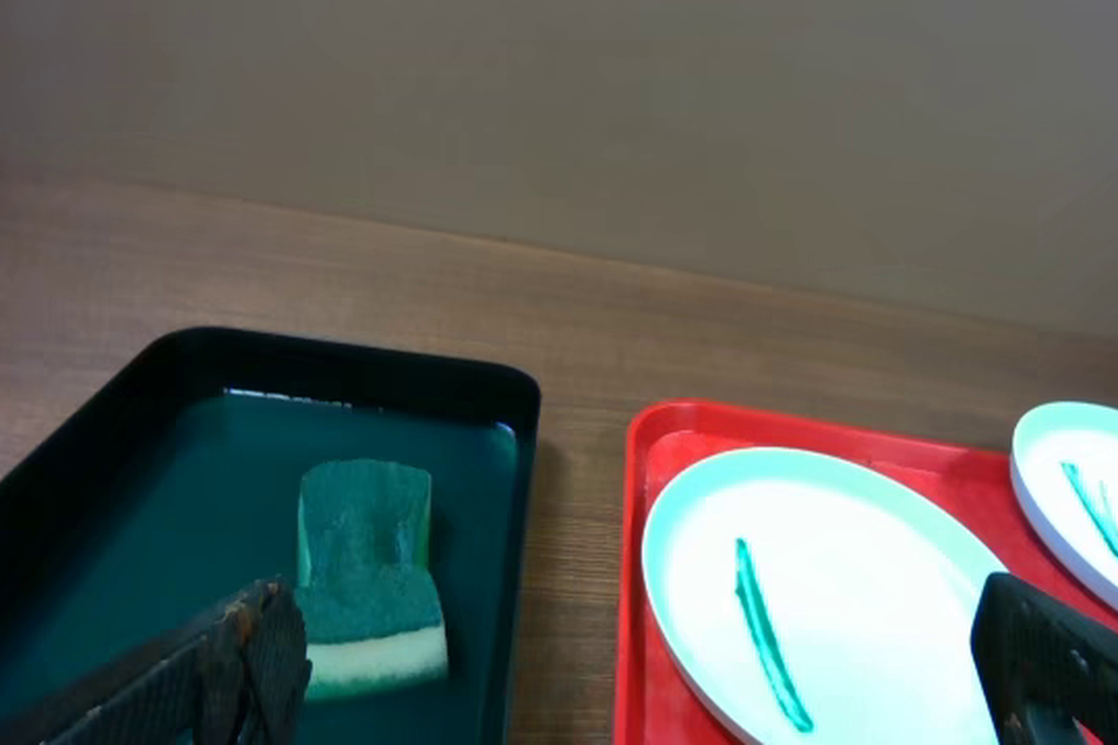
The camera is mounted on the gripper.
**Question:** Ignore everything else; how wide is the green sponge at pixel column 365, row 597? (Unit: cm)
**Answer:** Maybe 4.4 cm.

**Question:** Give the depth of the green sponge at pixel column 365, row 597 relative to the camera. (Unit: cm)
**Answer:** That's 23.5 cm.

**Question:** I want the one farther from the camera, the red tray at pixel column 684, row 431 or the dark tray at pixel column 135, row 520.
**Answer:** The more distant is the red tray.

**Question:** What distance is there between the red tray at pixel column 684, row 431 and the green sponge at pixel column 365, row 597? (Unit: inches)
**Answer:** 8.4 in

